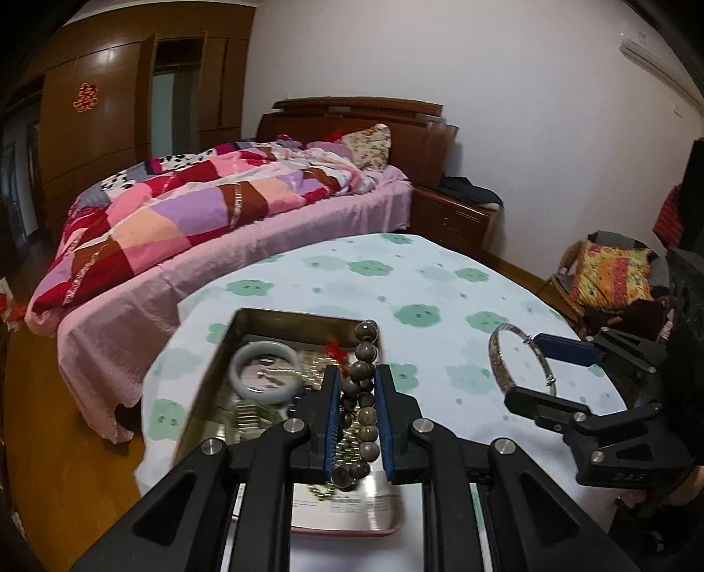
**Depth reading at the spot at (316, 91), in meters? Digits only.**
2.00

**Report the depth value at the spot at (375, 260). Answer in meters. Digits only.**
0.45

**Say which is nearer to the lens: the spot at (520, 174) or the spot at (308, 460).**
spot at (308, 460)

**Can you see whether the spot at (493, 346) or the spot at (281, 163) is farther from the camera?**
spot at (281, 163)

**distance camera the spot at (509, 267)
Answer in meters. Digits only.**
1.78

